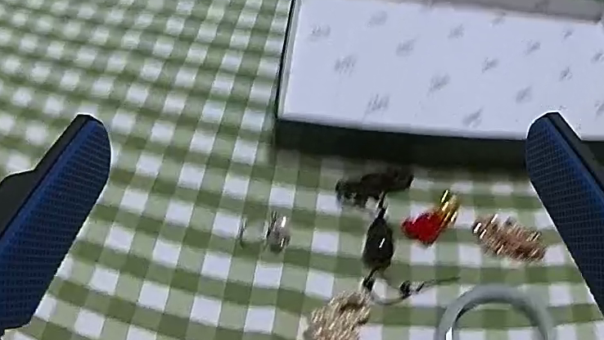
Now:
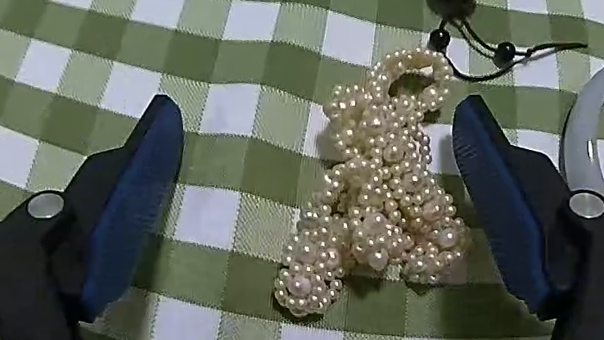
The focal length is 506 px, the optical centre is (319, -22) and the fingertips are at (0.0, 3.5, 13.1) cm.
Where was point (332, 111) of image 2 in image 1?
[311, 321]
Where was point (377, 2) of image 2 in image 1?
[335, 262]
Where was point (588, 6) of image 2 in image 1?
[464, 255]
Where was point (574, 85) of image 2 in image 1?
[445, 302]
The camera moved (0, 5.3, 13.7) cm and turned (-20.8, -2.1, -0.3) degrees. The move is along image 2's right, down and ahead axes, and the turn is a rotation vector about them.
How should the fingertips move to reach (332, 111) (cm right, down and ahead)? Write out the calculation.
In image 1: (311, 321)
Lens distortion: too large to triangulate
Depth by eye ≈ 12.2 cm
Right of the camera = (x − centre x) × depth / focal length = (332 − 319) × 12.2 / 506 = 0.3 cm
Down from the camera = (y − centre y) × depth / focal length = (111 − (-22)) × 12.2 / 506 = 3.2 cm
Offset = (right, down, depth) − fingertips = (0.3, 3.2, 12.2) − (0.0, 3.5, 13.1) = (0.3, -0.3, -0.9) cm
Between the fingers? yes
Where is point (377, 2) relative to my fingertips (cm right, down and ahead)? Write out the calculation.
In image 1: (335, 262)
Lens distortion: too large to triangulate
Depth by eye ≈ 15.3 cm
Right of the camera = (x − centre x) × depth / focal length = (377 − 319) × 15.3 / 506 = 1.8 cm
Down from the camera = (y − centre y) × depth / focal length = (2 − (-22)) × 15.3 / 506 = 0.7 cm
Offset = (right, down, depth) − fingertips = (1.8, 0.7, 15.3) − (0.0, 3.5, 13.1) = (1.8, -2.8, 2.2) cm
Between the fingers? no
